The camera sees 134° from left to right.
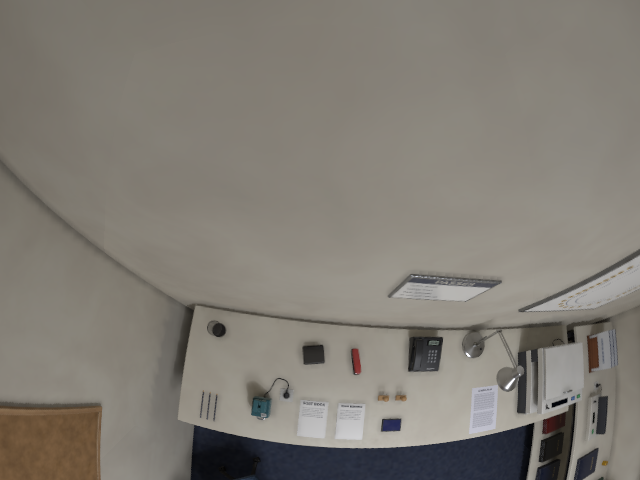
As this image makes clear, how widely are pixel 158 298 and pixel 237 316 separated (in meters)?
0.47

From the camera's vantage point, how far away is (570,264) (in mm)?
576

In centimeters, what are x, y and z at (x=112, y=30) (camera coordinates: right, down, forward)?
(-22.7, -22.9, 17.5)

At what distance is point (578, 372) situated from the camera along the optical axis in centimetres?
107.2

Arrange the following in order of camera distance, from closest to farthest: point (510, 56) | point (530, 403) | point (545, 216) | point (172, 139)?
point (510, 56)
point (172, 139)
point (545, 216)
point (530, 403)

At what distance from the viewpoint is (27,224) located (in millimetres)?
477

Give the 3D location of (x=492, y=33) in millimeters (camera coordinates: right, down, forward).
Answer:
(160, -192, 167)

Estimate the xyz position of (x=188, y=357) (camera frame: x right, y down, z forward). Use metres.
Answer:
(-0.743, 0.664, 1.332)

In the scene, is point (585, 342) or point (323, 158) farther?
point (585, 342)

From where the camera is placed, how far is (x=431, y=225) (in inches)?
19.22

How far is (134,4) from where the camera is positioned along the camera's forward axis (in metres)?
0.15

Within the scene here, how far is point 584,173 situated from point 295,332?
1.42 m

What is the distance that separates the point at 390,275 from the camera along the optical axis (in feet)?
2.45

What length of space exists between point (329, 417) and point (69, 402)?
123.0cm

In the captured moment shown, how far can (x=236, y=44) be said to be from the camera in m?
0.21

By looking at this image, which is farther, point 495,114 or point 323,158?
point 323,158

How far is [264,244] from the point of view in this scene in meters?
0.64

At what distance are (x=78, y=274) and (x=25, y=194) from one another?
37.4cm

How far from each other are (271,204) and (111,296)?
0.98 meters

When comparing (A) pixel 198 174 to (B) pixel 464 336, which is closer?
(A) pixel 198 174

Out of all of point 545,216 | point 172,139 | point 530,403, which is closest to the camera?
point 172,139

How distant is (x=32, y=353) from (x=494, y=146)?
1.25 metres

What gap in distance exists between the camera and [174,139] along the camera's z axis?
340mm
